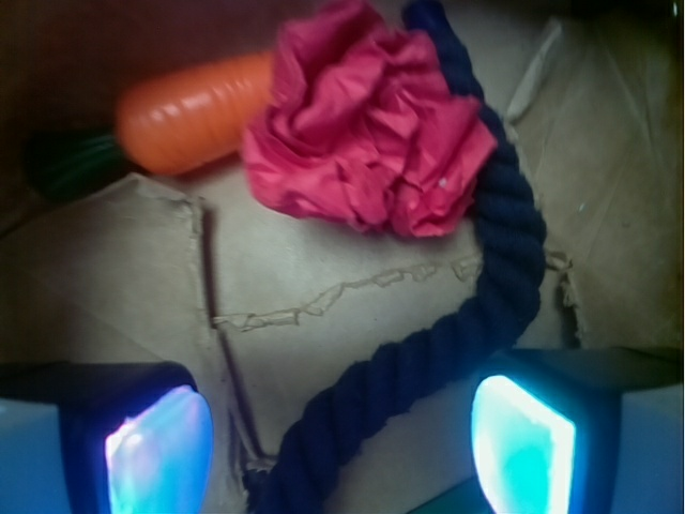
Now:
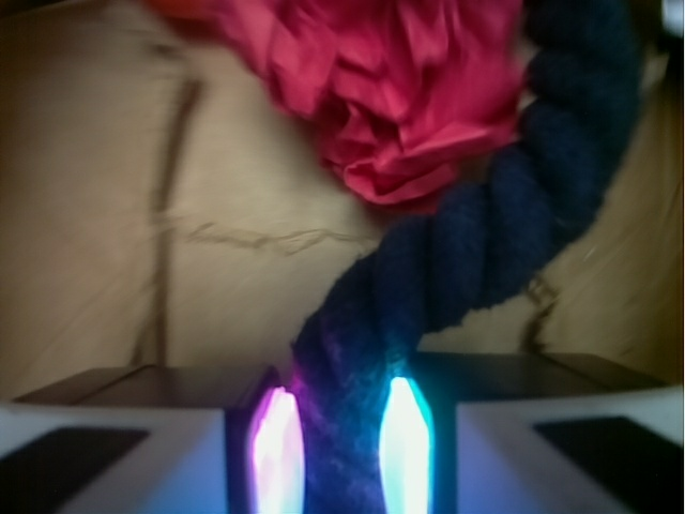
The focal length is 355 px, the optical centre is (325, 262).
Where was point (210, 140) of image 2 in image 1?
[231, 251]
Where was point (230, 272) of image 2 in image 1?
[282, 344]
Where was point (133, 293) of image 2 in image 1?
[217, 387]
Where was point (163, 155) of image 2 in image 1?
[202, 276]
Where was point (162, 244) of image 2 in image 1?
[225, 342]
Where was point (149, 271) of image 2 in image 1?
[223, 366]
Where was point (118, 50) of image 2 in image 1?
[144, 215]
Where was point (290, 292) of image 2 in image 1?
[334, 343]
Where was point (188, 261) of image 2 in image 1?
[249, 347]
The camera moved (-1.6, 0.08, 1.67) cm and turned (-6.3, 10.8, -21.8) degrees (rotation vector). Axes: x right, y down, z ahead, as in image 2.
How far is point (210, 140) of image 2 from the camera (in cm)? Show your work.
In image 1: (231, 251)
Lens distortion: small
Corrected for the turn = (231, 251) rotated by (6.3, -10.8, 21.8) degrees = (174, 160)
Disparity in x = 174 − 210 = -36 px
Pixels from centre = 174 − 325 = -151 px
Depth = (focal length × move right − pixels from centre × move ahead) ÷ disparity = (355 × (-1.6) − (-151) × 1.67) ÷ (-36) = (-568 − (-252.17)) ÷ (-36) = -315.83 ÷ (-36) = 8.8 cm
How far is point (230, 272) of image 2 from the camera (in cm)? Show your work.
In image 1: (282, 344)
Lens distortion: small
Corrected for the turn = (282, 344) rotated by (6.3, -10.8, 21.8) degrees = (193, 272)
Disparity in x = 193 − 230 = -37 px
Pixels from centre = 193 − 325 = -132 px
Depth = (focal length × move right − pixels from centre × move ahead) ÷ disparity = (355 × (-1.6) − (-132) × 1.67) ÷ (-37) = (-568 − (-220.44)) ÷ (-37) = -347.56 ÷ (-37) = 9.4 cm
